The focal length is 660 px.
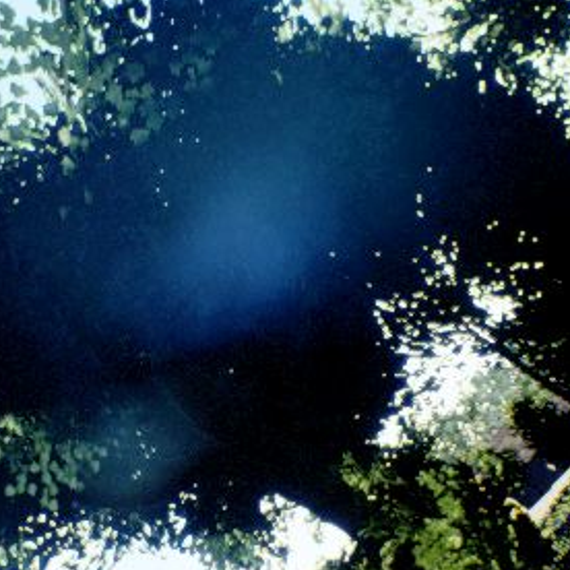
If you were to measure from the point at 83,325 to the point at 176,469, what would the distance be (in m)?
7.69

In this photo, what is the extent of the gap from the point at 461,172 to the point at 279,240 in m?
9.35

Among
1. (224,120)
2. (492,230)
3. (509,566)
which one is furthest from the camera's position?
(492,230)

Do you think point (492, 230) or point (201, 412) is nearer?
point (201, 412)

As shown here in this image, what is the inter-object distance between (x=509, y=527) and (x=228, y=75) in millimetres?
13171

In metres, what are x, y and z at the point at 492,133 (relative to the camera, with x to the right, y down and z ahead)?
(7.87, -5.78, 28.57)

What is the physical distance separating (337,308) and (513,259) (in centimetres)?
816

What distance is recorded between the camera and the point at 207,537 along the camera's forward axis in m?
33.2

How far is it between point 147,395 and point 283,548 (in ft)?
35.7

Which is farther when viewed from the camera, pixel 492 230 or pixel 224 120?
pixel 492 230

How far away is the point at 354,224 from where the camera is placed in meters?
22.5

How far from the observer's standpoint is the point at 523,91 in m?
31.8

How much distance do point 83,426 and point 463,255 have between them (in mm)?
18812

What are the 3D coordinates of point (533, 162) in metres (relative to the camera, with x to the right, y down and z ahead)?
(10.12, -4.94, 30.60)

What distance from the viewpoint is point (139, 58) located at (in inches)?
803

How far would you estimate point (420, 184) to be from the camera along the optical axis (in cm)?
3198

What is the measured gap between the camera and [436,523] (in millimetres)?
15471

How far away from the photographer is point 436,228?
102 ft

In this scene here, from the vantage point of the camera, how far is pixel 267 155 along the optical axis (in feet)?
73.8

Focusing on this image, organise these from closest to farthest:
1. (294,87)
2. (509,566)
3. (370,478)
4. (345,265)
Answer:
1. (509,566)
2. (370,478)
3. (294,87)
4. (345,265)

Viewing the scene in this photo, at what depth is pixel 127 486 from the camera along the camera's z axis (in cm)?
2580

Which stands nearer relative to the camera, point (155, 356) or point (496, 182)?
point (155, 356)

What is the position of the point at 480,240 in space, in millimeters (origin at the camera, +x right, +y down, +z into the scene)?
(7966, -1685, 30044)
